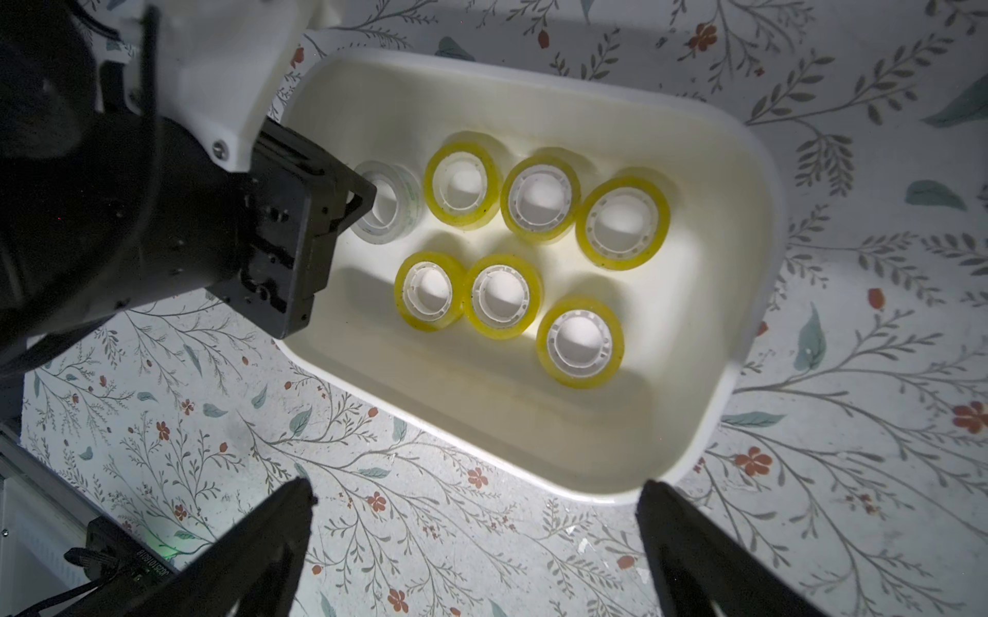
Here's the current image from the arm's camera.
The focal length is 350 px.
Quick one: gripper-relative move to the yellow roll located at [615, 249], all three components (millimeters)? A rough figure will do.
Right by 74 mm, up by 26 mm, forward by 124 mm

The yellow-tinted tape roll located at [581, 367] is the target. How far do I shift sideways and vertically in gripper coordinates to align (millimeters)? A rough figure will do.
Right by 58 mm, down by 35 mm

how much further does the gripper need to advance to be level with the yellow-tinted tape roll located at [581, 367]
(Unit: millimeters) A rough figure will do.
104 mm

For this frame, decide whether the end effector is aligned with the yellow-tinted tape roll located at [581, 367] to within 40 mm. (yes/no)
No

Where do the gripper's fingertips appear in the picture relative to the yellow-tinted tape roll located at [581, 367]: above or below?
Below

